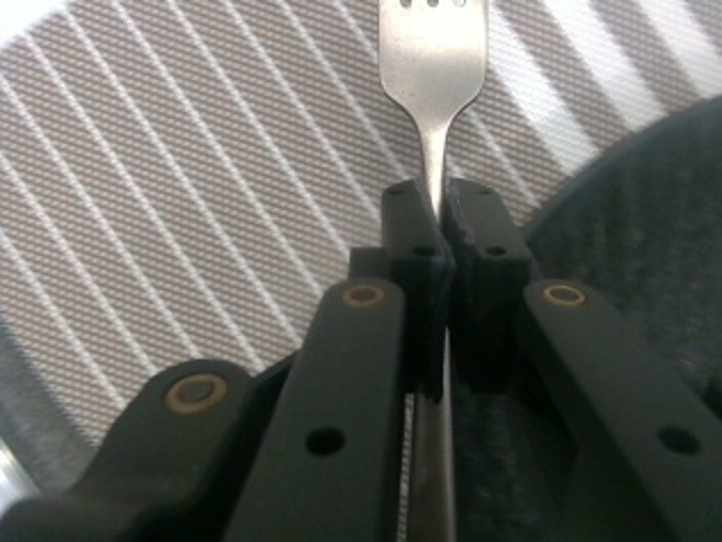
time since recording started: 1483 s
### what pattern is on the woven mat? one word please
striped

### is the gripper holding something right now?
yes, it is

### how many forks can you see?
just one

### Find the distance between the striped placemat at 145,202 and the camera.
13.9 cm from the camera.

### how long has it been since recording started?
it's been 1483 s since recording started.

